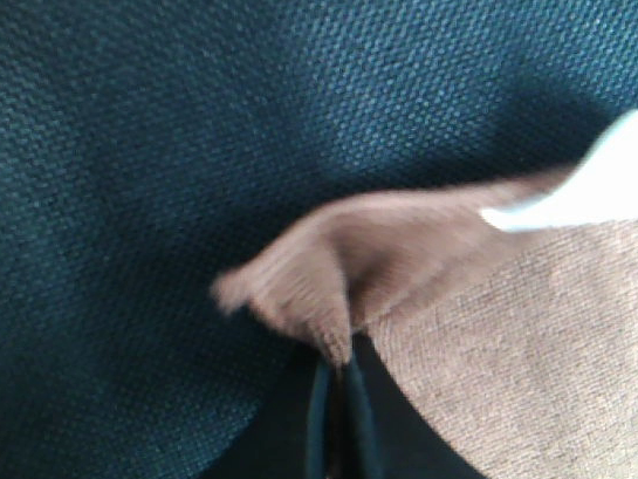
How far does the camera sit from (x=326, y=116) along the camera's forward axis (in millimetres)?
107

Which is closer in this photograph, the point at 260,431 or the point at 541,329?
the point at 260,431

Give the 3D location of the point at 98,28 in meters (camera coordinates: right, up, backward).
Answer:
(-0.037, 0.035, -0.097)

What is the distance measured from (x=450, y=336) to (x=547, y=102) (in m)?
0.053

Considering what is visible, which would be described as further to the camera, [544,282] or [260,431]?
[544,282]

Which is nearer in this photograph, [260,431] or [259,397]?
[260,431]

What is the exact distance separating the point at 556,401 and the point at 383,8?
93 mm

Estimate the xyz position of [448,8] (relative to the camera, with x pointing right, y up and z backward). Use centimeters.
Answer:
(2.4, 4.3, -10.7)

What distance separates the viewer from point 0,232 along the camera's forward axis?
3.99 inches

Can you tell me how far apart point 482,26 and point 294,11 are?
0.119 ft

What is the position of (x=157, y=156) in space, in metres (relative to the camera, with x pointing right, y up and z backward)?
(-0.029, 0.015, -0.103)

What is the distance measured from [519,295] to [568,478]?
45 millimetres

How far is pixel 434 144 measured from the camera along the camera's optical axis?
11.2 cm

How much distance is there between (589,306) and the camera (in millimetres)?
130

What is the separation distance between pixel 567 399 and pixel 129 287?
98 millimetres

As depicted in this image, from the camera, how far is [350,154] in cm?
10.9

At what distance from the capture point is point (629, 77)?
0.383 ft

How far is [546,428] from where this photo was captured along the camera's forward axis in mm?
132

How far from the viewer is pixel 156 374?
0.113 meters

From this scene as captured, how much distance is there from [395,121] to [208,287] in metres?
0.048

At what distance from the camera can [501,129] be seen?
0.375 feet
